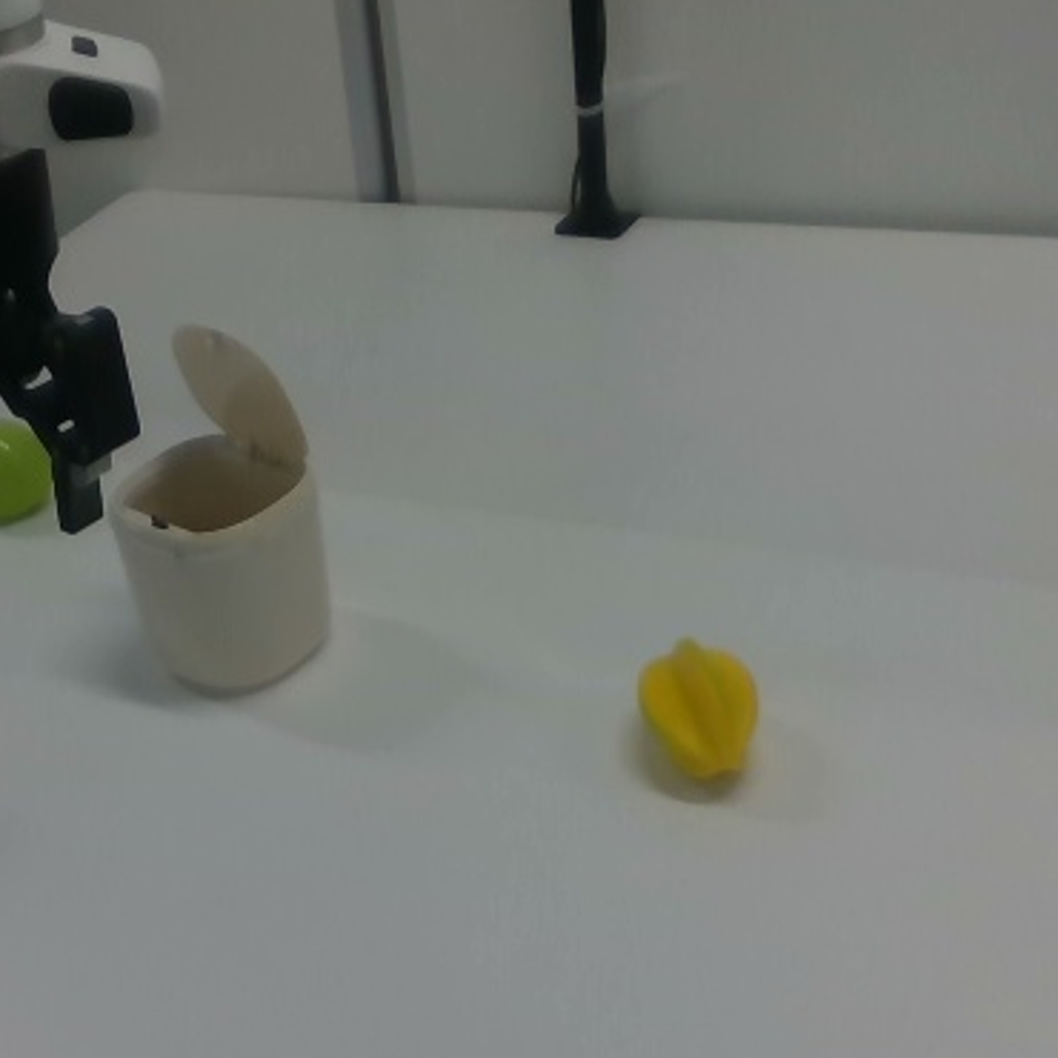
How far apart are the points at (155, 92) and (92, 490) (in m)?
0.173
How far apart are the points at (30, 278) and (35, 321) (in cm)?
1.8
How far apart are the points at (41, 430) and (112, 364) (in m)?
0.045
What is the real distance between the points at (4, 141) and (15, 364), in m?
0.098
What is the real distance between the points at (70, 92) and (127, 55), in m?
0.036
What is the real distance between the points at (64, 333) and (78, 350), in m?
0.009
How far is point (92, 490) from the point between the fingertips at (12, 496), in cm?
6.0
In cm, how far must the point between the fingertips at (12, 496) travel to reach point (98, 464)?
6.4
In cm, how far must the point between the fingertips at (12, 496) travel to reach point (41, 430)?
6.7
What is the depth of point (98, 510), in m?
0.762
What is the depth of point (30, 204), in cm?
70.4
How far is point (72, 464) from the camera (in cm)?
74.5
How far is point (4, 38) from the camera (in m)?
0.658
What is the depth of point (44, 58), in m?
0.664
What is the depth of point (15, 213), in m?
0.698
